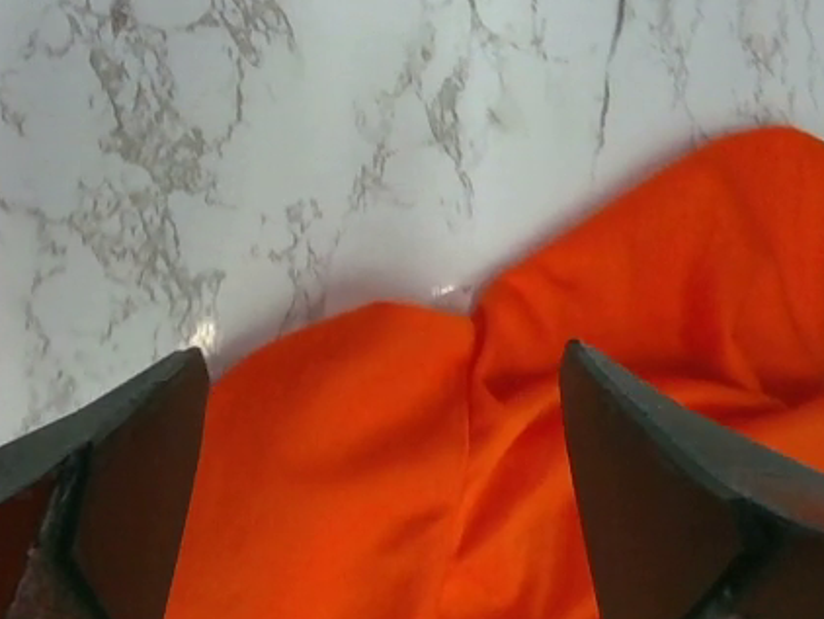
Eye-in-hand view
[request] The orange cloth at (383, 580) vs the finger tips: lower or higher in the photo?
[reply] lower
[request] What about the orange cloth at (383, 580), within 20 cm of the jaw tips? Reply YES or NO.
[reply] YES
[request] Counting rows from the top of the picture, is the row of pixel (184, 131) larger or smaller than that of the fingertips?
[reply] smaller
